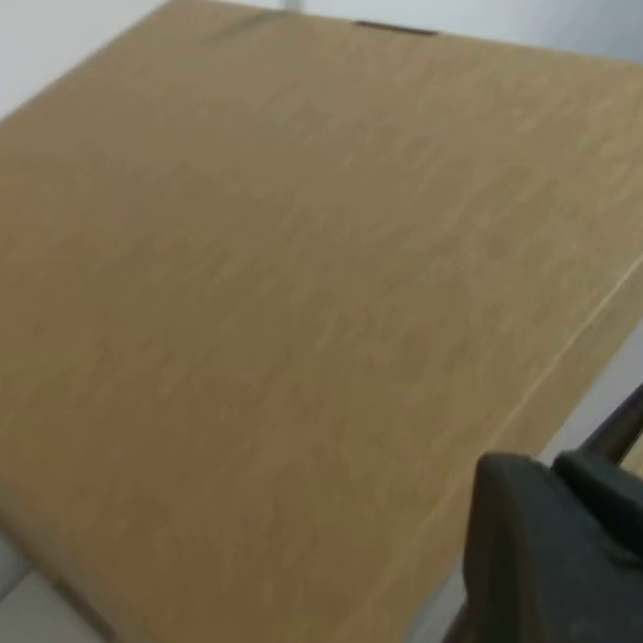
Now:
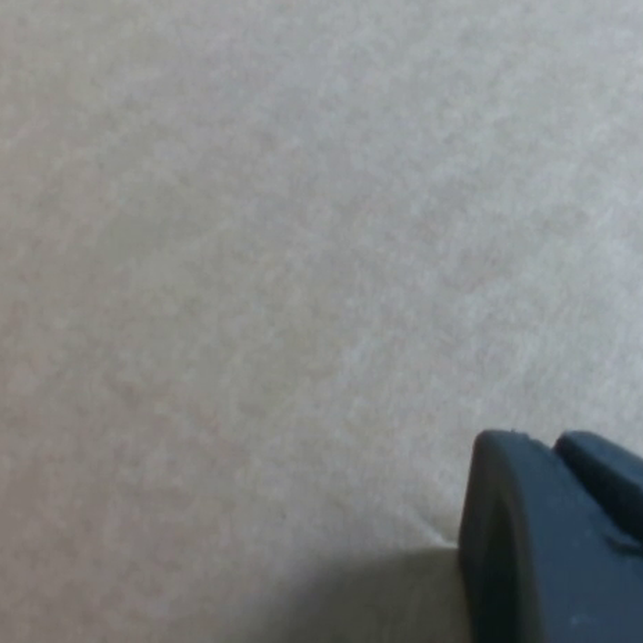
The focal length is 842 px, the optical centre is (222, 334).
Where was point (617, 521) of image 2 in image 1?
on the gripper
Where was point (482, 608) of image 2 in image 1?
on the gripper
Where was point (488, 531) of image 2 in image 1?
on the gripper
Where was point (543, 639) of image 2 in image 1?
on the gripper
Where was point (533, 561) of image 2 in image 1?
on the gripper
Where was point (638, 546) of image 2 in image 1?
on the gripper
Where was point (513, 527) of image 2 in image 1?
on the gripper
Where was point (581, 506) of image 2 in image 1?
on the gripper
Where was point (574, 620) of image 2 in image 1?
on the gripper
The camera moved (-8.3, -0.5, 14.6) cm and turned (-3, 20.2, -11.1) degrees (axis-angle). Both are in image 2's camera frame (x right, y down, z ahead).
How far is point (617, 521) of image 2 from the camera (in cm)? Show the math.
In image 1: it moves with the camera, so can't triangulate
Depth ≈ 9.6 cm
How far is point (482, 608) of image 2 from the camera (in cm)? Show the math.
In image 1: it moves with the camera, so can't triangulate
Depth ≈ 11.1 cm
